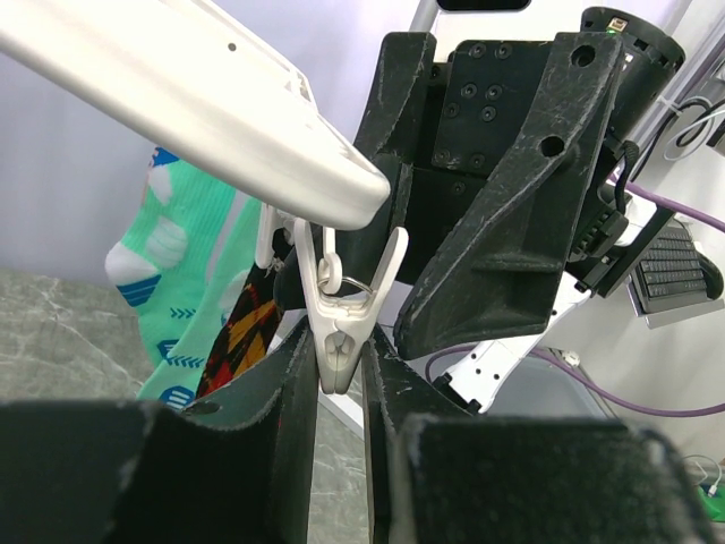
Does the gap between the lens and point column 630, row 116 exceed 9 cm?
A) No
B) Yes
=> B
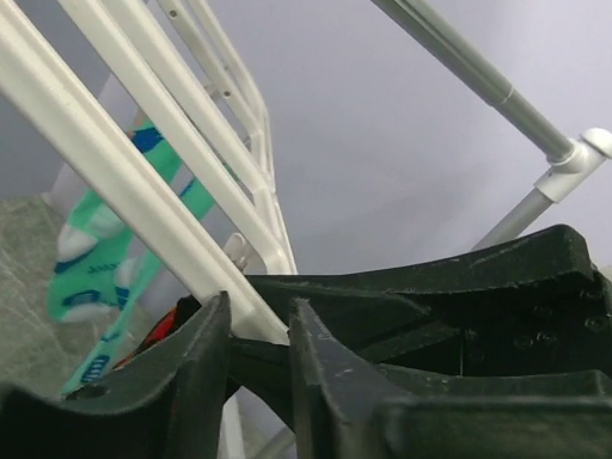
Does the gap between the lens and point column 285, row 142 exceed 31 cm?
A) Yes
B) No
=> A
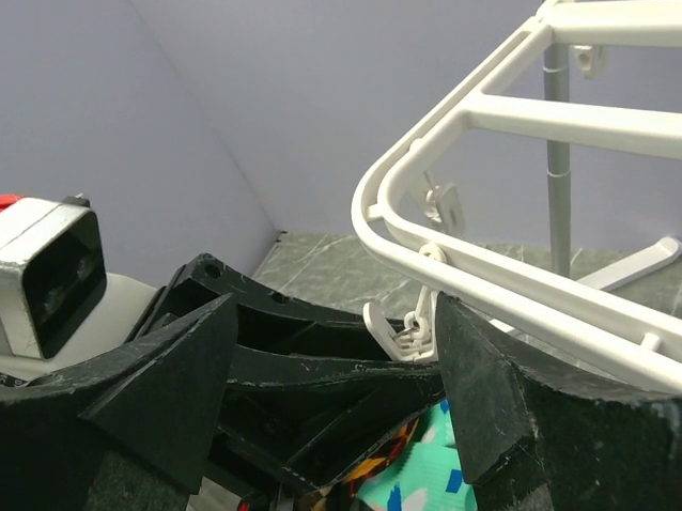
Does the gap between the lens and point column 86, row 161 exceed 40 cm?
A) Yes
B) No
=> A
